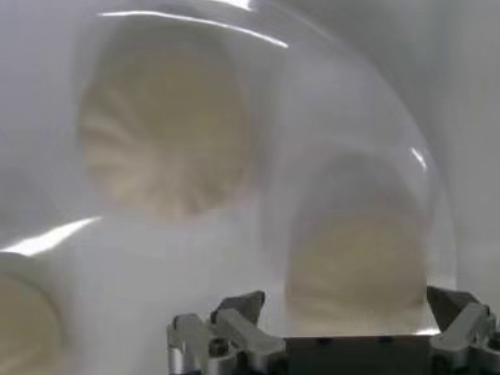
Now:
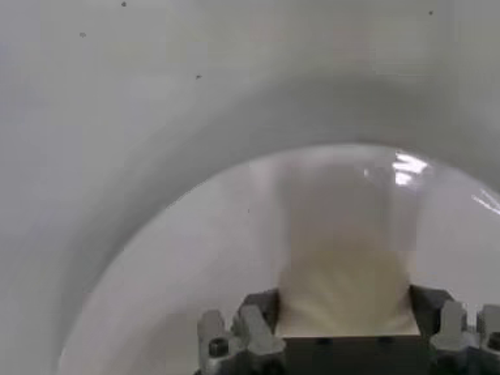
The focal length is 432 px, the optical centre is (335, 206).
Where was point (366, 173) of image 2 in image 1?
[180, 10]
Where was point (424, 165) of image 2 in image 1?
[253, 1]
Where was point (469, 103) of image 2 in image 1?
out of view
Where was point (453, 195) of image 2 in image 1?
[292, 41]
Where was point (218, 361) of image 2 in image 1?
on the gripper
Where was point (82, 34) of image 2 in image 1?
out of view
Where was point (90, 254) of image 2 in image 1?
out of view
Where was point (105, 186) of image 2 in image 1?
out of view
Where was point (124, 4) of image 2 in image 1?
out of view
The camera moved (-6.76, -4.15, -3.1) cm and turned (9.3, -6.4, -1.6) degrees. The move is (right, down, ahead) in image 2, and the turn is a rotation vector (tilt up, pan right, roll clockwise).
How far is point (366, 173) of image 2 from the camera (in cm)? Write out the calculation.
In image 1: (180, 10)
Lens distortion: small
Corrected for the turn = (180, 10) rotated by (-9.3, 6.4, 1.6) degrees = (244, 91)
Disparity in x = 244 - 366 = -122 px
Pixels from centre = 244 - 335 = -91 px
Depth = (focal length * move right - pixels from centre * move ahead) / disparity = (432 * (-6.76) - (-91) * (-3.1)) / (-122) = (-2920.32 - 282.1) / (-122) = -3202.42 / (-122) = 26.2 cm
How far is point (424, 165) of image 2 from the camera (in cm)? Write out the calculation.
In image 1: (253, 1)
Lens distortion: small
Corrected for the turn = (253, 1) rotated by (-9.3, 6.4, 1.6) degrees = (310, 82)
Disparity in x = 310 - 424 = -114 px
Pixels from centre = 310 - 335 = -25 px
Depth = (focal length * move right - pixels from centre * move ahead) / disparity = (432 * (-6.76) - (-25) * (-3.1)) / (-114) = (-2920.32 - 77.5) / (-114) = -2997.82 / (-114) = 26.3 cm
